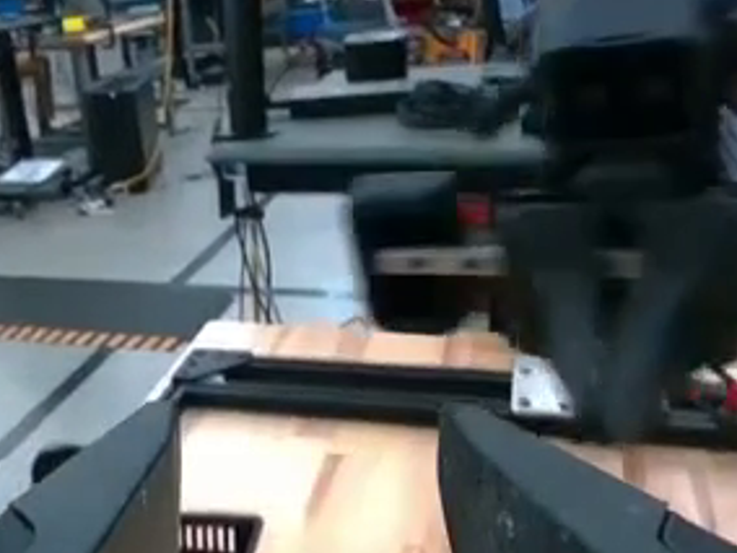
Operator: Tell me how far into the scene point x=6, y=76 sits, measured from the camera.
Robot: 13.9 feet.
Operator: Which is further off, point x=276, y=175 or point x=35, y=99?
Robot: Point x=35, y=99.
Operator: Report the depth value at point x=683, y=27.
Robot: 0.8 feet.
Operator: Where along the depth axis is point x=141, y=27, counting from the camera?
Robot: 16.2 feet.
